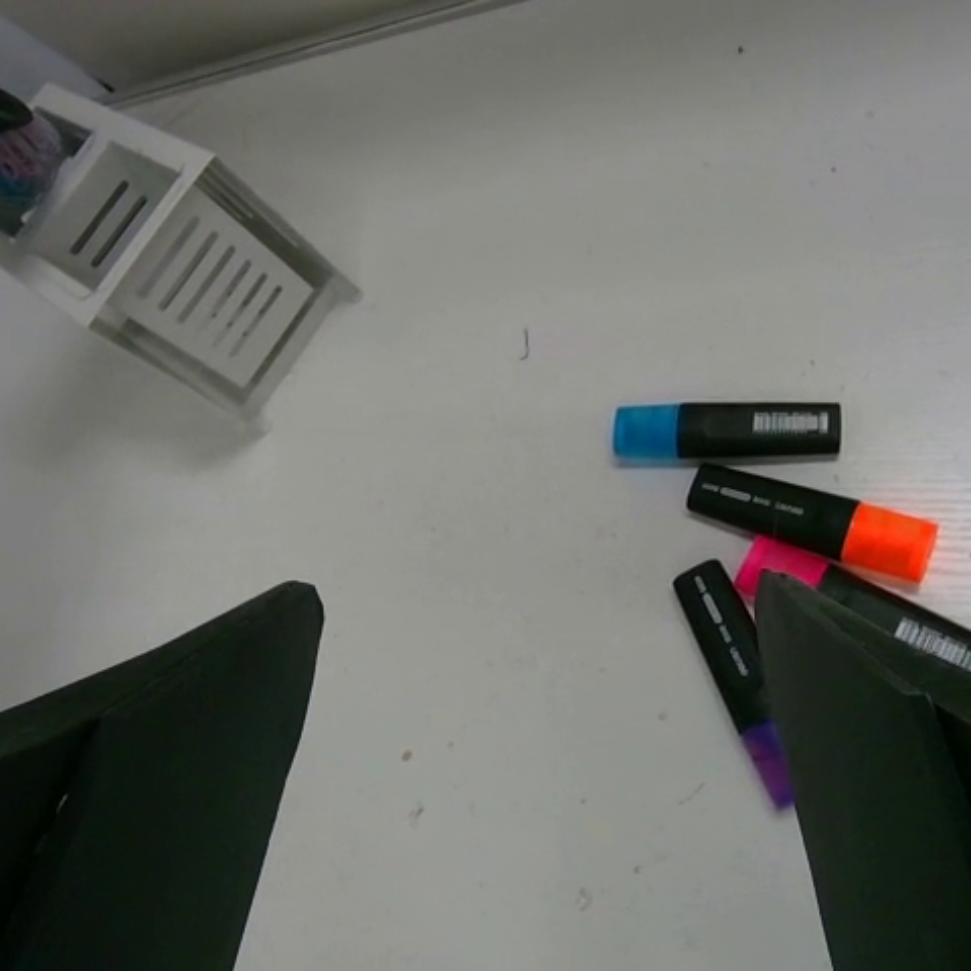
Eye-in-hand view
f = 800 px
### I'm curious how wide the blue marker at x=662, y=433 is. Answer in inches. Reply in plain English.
I'd put it at 1.0 in.

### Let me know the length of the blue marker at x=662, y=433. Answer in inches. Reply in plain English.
About 4.1 in, I think.

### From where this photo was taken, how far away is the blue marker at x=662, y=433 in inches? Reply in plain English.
It's roughly 14.9 in from the lens.

